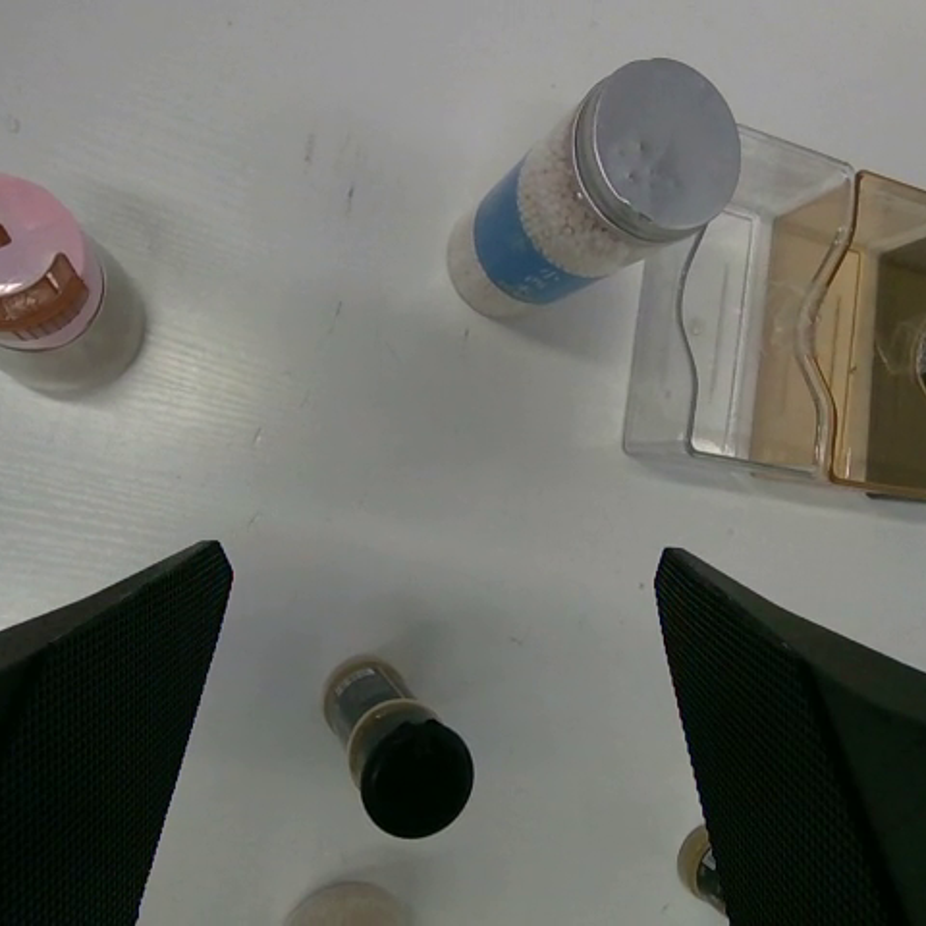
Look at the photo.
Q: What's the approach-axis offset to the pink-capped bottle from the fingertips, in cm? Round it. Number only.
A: 10
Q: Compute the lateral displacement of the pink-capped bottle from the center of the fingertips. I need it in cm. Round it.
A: left by 13
